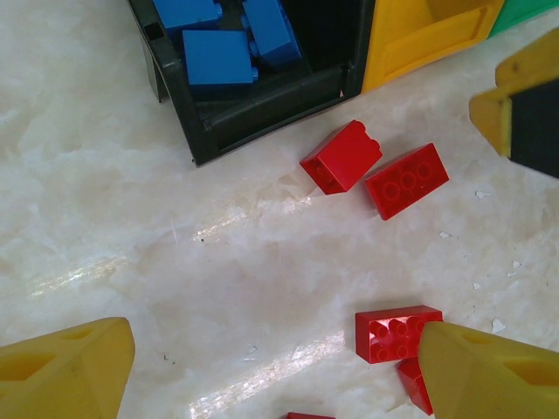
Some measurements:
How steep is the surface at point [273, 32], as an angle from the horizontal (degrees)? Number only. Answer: 36
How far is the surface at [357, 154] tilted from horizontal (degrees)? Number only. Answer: 1
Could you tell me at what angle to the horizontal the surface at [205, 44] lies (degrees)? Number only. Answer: 2
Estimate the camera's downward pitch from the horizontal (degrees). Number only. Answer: 73
